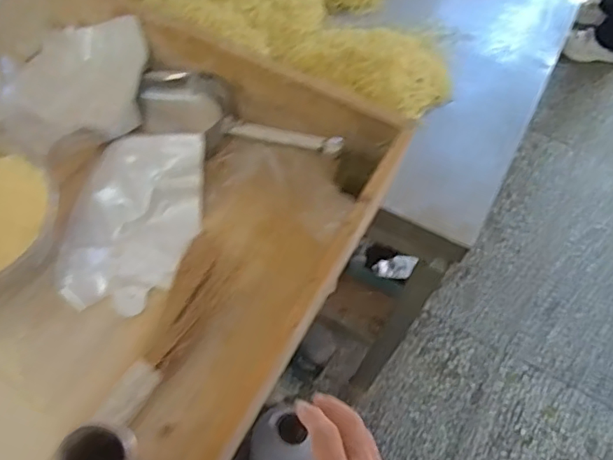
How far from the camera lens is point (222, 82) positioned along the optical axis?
865 mm

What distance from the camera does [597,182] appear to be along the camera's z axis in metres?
2.09

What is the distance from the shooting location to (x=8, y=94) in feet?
2.79

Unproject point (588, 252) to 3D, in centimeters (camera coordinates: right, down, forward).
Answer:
(91.5, 8.2, 188.8)

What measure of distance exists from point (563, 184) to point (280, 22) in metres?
1.40

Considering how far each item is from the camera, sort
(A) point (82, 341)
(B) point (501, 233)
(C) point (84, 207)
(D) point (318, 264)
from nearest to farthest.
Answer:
(A) point (82, 341), (C) point (84, 207), (D) point (318, 264), (B) point (501, 233)

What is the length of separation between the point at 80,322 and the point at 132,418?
0.15 metres

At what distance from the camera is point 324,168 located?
2.600ft

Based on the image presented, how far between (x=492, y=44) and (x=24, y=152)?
2.897 feet

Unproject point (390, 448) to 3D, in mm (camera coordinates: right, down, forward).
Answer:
(211, 570, 1394)

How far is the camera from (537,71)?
1.13m

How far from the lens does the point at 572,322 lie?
1724 mm

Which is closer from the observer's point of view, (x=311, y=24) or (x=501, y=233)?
(x=311, y=24)

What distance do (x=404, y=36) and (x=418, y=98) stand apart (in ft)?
0.62

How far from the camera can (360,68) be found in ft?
3.23

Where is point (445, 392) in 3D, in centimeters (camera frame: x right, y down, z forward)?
(37.5, 45.2, 150.8)

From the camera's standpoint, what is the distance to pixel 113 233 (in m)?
0.75

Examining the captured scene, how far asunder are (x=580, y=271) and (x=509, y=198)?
32.4 cm

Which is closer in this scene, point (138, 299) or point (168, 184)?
point (138, 299)

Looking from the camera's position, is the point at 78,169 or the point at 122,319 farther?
the point at 78,169

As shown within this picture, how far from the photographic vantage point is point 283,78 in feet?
2.70

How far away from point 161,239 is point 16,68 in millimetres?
397

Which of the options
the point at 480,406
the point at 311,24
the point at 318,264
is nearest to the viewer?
the point at 318,264
